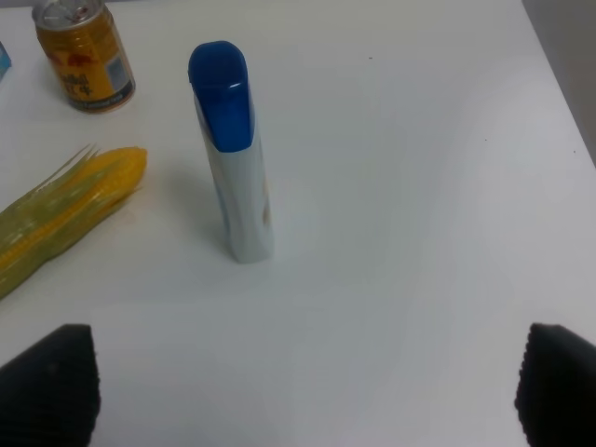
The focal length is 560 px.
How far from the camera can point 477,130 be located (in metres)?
0.506

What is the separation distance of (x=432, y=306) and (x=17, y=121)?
16.15 inches

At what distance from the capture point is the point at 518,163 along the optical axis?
1.580ft

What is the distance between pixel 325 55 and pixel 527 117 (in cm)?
20.5

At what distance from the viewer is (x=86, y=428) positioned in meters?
0.110

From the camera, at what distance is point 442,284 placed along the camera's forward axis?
41.4 cm

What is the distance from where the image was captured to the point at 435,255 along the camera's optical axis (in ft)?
1.406

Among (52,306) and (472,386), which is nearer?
(472,386)

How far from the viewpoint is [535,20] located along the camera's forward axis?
708mm

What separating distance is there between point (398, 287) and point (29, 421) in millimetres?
348

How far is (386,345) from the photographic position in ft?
1.269

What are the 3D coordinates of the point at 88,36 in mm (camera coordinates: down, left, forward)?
(-158, 173, 472)

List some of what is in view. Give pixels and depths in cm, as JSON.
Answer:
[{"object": "corn cob", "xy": [64, 218], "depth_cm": 42.1}, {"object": "white blue-capped bottle", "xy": [231, 154], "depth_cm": 32.7}]

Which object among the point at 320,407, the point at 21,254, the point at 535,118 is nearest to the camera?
the point at 320,407

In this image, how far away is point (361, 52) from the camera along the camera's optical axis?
576 mm

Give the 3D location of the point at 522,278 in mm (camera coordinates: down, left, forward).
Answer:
(38, -167, 415)

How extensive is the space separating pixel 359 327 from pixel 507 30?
0.380m

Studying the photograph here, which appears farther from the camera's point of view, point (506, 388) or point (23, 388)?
point (506, 388)
